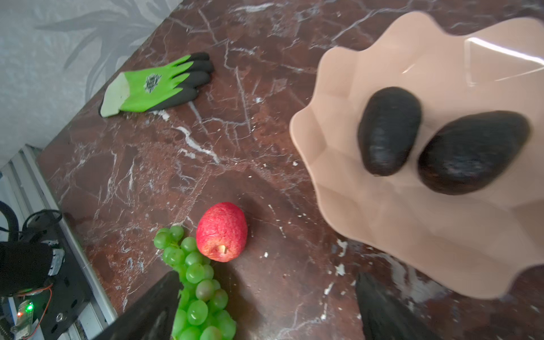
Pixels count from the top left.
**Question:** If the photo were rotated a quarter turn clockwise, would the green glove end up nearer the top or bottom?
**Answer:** top

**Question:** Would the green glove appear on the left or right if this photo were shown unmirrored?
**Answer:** left

